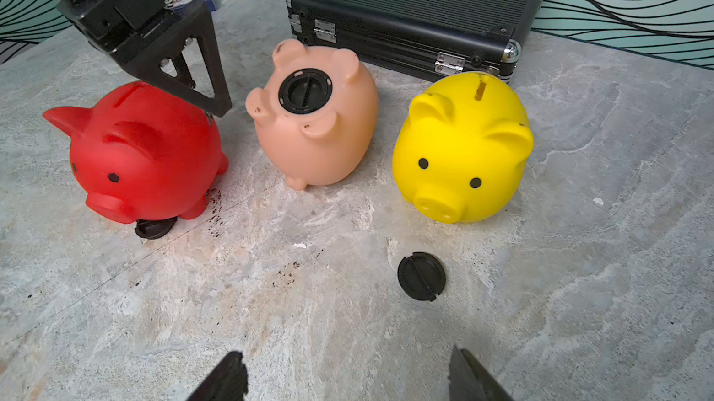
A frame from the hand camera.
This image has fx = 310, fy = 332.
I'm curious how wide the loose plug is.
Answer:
3.8cm.
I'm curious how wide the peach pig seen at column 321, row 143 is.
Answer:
9.9cm.
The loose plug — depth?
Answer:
25.2cm.
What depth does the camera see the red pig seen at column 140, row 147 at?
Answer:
23.1cm.
